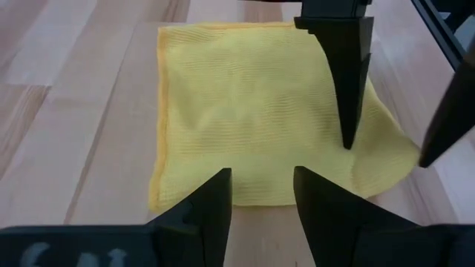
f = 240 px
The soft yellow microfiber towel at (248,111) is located 6 cm from the end effector's fingertips.
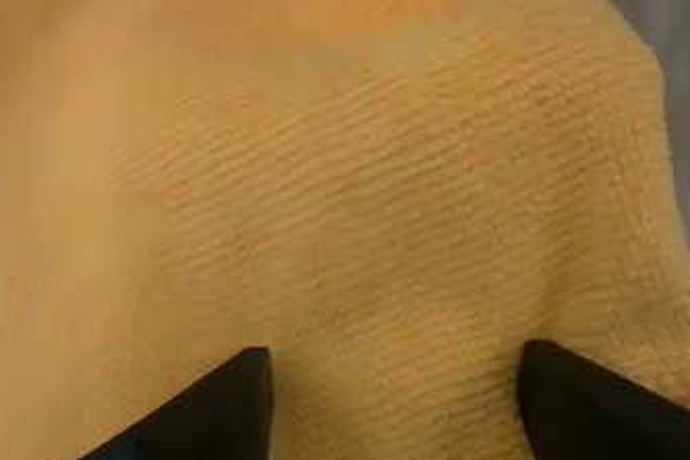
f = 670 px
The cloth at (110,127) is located 7 cm from the end effector's fingertips.
